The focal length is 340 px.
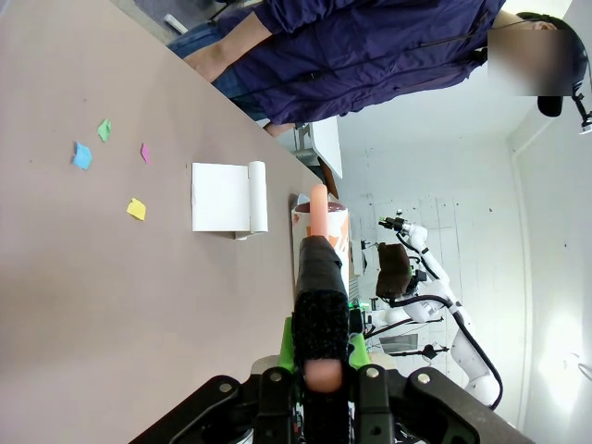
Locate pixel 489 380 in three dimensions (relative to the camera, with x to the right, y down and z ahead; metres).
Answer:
(0.613, 0.486, 0.866)

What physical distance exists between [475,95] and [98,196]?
3331 millimetres

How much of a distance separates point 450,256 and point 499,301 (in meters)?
0.791

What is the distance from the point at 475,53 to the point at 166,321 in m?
0.853

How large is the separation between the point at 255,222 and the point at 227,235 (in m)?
0.087

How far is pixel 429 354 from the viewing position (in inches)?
92.56

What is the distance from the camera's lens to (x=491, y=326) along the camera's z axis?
3.262 m

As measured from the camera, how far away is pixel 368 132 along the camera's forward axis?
12.115 feet

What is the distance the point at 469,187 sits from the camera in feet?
11.568

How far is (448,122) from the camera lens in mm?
3270

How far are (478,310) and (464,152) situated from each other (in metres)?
1.844

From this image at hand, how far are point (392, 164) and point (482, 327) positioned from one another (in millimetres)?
2207

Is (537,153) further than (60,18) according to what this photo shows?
Yes

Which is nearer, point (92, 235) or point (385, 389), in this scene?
point (385, 389)

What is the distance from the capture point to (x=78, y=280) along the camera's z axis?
27.3 centimetres

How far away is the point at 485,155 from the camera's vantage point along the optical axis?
347.5 cm

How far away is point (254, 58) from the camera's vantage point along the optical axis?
2.197ft

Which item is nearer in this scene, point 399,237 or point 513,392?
point 399,237

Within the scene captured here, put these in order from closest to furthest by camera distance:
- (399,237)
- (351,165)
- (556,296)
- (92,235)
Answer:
(92,235) → (399,237) → (556,296) → (351,165)

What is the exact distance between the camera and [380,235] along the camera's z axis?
3.867m

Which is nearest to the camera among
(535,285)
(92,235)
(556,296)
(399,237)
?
(92,235)

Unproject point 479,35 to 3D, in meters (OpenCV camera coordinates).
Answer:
(0.428, -0.448, 0.613)

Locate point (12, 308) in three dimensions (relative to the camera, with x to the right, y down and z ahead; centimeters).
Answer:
(-23.1, 6.6, 19.7)
